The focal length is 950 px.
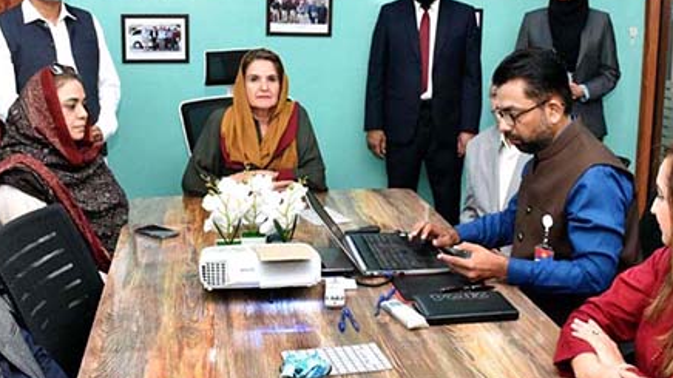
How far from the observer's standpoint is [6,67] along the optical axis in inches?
161

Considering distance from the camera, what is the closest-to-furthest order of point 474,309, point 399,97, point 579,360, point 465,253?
1. point 579,360
2. point 474,309
3. point 465,253
4. point 399,97

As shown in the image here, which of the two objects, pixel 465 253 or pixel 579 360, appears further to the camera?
pixel 465 253

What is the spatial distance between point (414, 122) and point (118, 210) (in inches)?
86.3

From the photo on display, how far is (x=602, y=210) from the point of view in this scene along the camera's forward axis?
7.86 ft

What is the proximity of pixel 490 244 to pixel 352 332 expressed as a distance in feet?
3.20

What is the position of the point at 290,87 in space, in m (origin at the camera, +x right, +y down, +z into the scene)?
(-0.26, -0.58, 5.42)

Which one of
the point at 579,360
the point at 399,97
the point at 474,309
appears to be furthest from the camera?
the point at 399,97

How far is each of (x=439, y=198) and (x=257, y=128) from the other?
1.76 meters

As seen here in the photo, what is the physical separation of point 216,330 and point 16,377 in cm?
45

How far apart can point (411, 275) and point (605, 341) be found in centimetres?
74

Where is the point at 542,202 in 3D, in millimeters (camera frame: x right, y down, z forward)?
(548, 37, 2545)

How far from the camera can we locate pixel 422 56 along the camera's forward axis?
16.7ft

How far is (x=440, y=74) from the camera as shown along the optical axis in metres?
5.07

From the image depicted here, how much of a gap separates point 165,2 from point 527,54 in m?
3.16

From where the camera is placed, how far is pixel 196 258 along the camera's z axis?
107 inches

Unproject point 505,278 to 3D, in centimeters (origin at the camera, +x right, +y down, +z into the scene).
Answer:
(43, 23, 241)

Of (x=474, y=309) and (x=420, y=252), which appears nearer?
(x=474, y=309)

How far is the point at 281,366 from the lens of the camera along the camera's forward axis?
186cm

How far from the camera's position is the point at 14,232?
7.55ft

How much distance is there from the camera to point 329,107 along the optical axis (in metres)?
5.49

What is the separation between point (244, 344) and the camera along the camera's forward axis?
202 cm

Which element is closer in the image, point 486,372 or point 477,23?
point 486,372
